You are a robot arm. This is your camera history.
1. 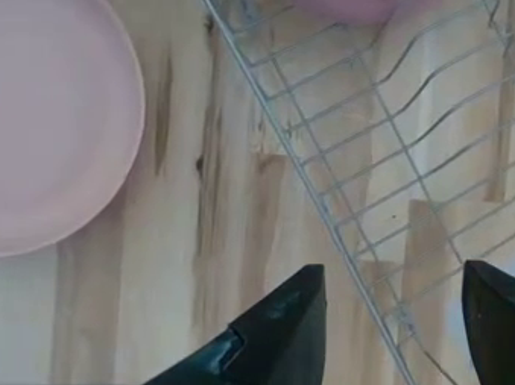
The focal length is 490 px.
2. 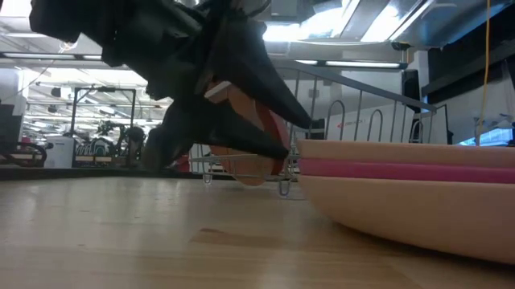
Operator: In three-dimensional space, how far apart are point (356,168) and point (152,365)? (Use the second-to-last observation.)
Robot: About 21.7 centimeters apart.
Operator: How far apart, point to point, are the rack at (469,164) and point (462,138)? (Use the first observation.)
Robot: Best guess: 2.2 centimeters.
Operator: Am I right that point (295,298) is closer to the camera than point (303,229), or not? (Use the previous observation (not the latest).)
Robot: yes
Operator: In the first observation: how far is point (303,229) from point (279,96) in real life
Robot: approx 10.5 centimeters
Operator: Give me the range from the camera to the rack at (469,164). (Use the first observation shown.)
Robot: 39.3 centimeters.
